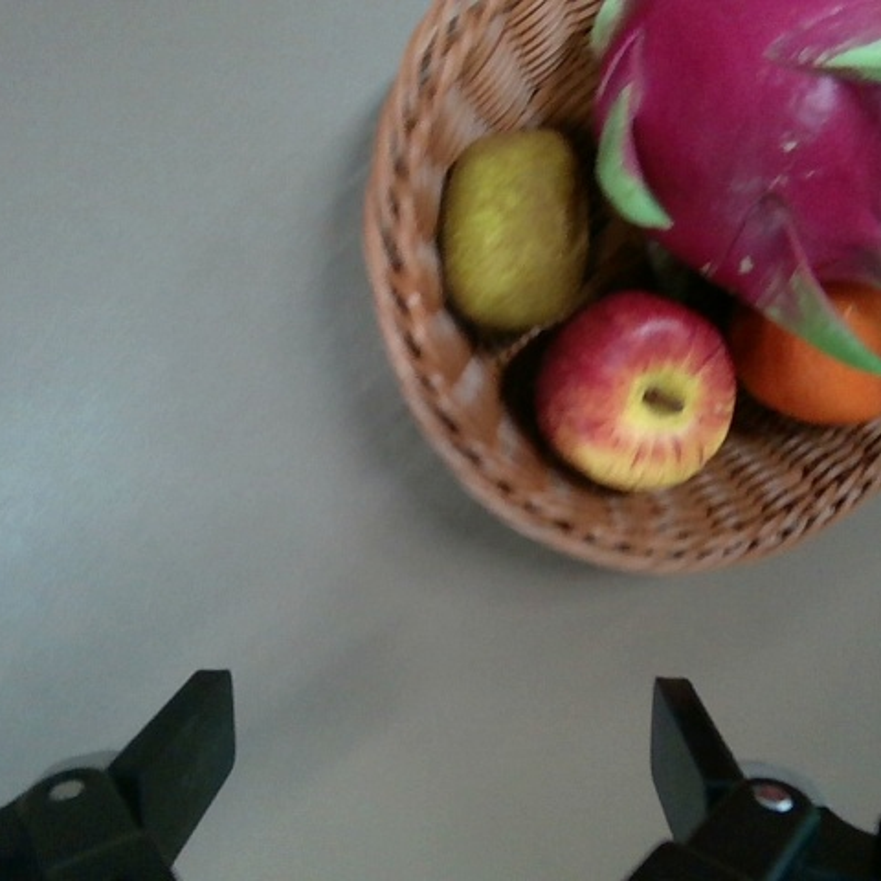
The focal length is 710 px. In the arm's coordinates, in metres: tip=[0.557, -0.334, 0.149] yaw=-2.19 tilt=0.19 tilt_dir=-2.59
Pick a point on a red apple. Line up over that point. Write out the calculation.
Red apple: pixel (635, 380)
Spot straight below the gripper: (403, 533)
Error right in the image ≈ 0.077 m
Error up in the image ≈ 0.071 m
Image right, in the arm's axes = (cos(yaw), sin(yaw)) = (cos(-2.19), sin(-2.19)) = (-0.580, -0.814)
Image up, in the arm's axes = (-sin(yaw), cos(yaw)) = (0.814, -0.580)
Move = error right * image right + error up * image up = 0.077 * (-0.580, -0.814) + 0.071 * (0.814, -0.580) = (0.013, -0.104) m
Goal = tip + move = (0.557, -0.334) + (0.013, -0.104) = (0.570, -0.438) m
Distance to move = sqrt(0.013^2 + (-0.104)^2) = 0.105 m
Lined up to begin with (within 0.02 m)? 0.105 >= 0.02, so no
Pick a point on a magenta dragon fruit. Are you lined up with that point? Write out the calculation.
Magenta dragon fruit: pixel (766, 123)
Spot straight below the gripper: (403, 533)
Error right in the image ≈ 0.101 m
Error up in the image ≈ 0.146 m
Image right, in the arm's axes = (cos(yaw), sin(yaw)) = (cos(-2.19), sin(-2.19)) = (-0.580, -0.814)
Image up, in the arm's axes = (-sin(yaw), cos(yaw)) = (0.814, -0.580)
Move = error right * image right + error up * image up = 0.101 * (-0.580, -0.814) + 0.146 * (0.814, -0.580) = (0.060, -0.167) m
Goal = tip + move = (0.557, -0.334) + (0.060, -0.167) = (0.617, -0.501) m
Distance to move = sqrt(0.060^2 + (-0.167)^2) = 0.177 m
Lined up (within 0.02 m)? 0.177 >= 0.02, so no
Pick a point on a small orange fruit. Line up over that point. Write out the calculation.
Small orange fruit: pixel (782, 371)
Spot straight below the gripper: (403, 533)
Error right in the image ≈ 0.139 m
Error up in the image ≈ 0.072 m
Image right, in the arm's axes = (cos(yaw), sin(yaw)) = (cos(-2.19), sin(-2.19)) = (-0.580, -0.814)
Image up, in the arm's axes = (-sin(yaw), cos(yaw)) = (0.814, -0.580)
Move = error right * image right + error up * image up = 0.139 * (-0.580, -0.814) + 0.072 * (0.814, -0.580) = (-0.022, -0.155) m
Goal = tip + move = (0.557, -0.334) + (-0.022, -0.155) = (0.535, -0.489) m
Distance to move = sqrt((-0.022)^2 + (-0.155)^2) = 0.157 m
Lined up to begin with (within 0.02 m)? 0.157 >= 0.02, so no
